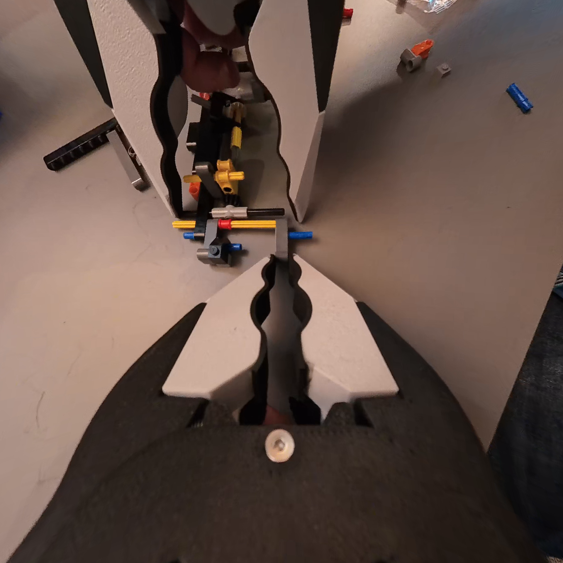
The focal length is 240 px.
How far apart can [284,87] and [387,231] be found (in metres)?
0.103

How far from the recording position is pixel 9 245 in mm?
169

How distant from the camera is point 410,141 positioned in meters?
0.174

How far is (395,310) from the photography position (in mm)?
147

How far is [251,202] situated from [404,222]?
0.106 meters

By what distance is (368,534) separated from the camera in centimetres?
3.8

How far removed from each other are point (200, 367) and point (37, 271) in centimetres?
17.6

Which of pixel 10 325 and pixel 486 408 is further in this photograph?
pixel 10 325

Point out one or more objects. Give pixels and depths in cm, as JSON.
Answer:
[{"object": "black beam", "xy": [79, 146], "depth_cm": 17.7}, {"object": "beige table", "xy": [91, 304], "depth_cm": 15.7}, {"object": "red bush", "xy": [225, 224], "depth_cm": 15.5}, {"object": "blue pin", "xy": [300, 235], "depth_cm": 15.3}, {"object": "grey beam", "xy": [281, 240], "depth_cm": 14.9}, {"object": "yellow axle", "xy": [252, 224], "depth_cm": 15.4}]

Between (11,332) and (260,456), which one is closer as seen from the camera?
(260,456)

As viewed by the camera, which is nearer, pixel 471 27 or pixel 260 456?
pixel 260 456

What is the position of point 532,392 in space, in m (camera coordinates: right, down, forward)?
(0.155, 0.068, 0.145)

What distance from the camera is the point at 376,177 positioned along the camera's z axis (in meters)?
0.169

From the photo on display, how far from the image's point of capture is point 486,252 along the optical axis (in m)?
0.153

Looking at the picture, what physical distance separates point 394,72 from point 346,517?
0.266 metres

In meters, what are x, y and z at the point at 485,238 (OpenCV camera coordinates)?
(0.133, -0.028, 0.155)

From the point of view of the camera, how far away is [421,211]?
0.529 ft

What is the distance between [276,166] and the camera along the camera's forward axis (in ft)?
0.573
